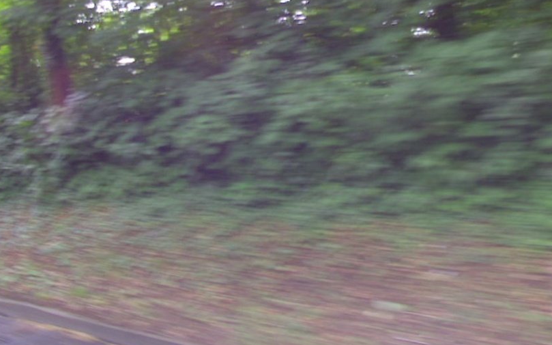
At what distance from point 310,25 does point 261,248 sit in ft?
14.7

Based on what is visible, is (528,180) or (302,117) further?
(302,117)

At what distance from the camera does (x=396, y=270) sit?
605cm

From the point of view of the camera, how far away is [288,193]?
802cm

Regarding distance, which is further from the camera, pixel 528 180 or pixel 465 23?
pixel 465 23

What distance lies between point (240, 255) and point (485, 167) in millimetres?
2580

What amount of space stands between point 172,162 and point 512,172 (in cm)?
514

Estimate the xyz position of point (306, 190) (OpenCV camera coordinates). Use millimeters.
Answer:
(343, 209, 7890)

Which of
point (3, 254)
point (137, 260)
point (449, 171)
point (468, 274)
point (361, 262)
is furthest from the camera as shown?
point (3, 254)

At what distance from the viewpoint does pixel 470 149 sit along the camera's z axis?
673 cm

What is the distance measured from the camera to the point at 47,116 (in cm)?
1278

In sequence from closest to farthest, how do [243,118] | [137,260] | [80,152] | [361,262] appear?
[361,262] < [137,260] < [243,118] < [80,152]

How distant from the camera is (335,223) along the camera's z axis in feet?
23.5

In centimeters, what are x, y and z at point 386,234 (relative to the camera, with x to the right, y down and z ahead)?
(105, 58, 657)

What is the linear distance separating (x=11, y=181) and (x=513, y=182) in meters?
8.90

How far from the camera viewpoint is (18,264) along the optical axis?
870 centimetres

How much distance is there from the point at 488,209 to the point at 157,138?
4.92m

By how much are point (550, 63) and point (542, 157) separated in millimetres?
1188

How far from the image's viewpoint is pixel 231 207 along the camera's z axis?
27.0ft

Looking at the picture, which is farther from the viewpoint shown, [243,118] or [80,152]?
[80,152]

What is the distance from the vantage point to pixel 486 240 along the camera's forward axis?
236 inches

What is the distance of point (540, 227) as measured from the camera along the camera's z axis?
5847 millimetres

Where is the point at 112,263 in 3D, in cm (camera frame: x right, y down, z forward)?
(-191, 103, 789)
